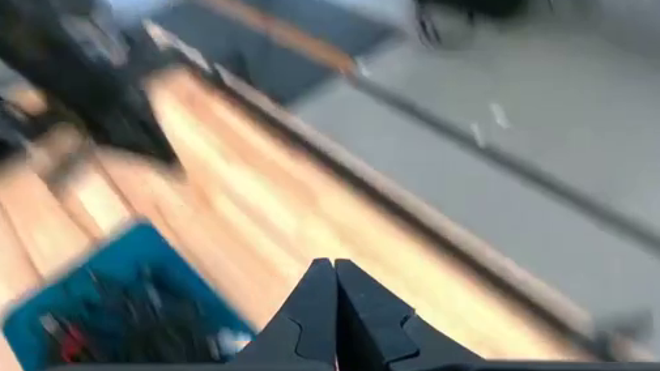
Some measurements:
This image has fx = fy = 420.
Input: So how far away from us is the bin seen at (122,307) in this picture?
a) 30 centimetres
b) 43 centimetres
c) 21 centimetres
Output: b) 43 centimetres
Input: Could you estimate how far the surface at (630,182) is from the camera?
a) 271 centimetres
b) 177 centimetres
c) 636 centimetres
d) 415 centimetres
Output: b) 177 centimetres
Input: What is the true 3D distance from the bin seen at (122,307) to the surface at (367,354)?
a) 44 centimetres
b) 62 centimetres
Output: a) 44 centimetres
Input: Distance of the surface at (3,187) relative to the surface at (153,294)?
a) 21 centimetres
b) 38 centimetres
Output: b) 38 centimetres
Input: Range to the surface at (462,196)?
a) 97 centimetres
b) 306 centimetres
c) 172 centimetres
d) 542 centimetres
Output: c) 172 centimetres
